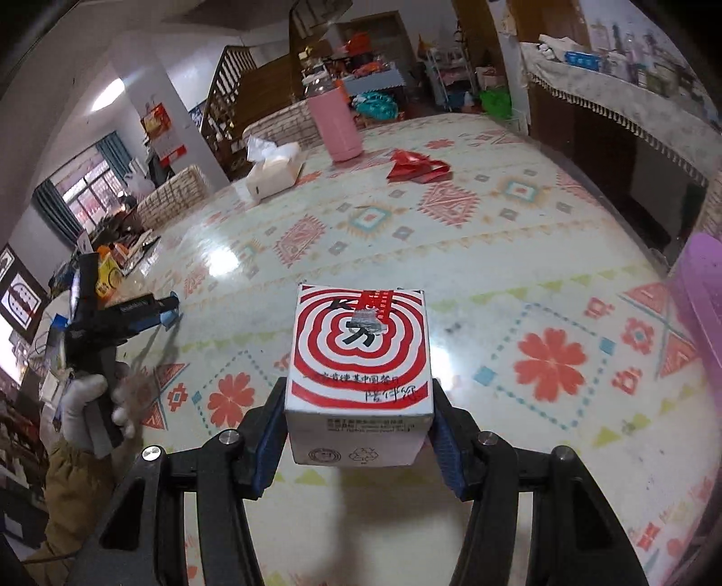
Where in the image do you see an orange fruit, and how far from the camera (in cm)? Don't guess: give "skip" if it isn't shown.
skip

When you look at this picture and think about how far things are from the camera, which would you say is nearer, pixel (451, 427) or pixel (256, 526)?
The nearer one is pixel (451, 427).

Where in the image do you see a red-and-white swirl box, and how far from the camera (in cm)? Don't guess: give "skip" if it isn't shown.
(360, 356), 10.0 cm

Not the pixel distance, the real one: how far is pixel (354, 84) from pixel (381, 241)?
Approximately 283.2 cm.

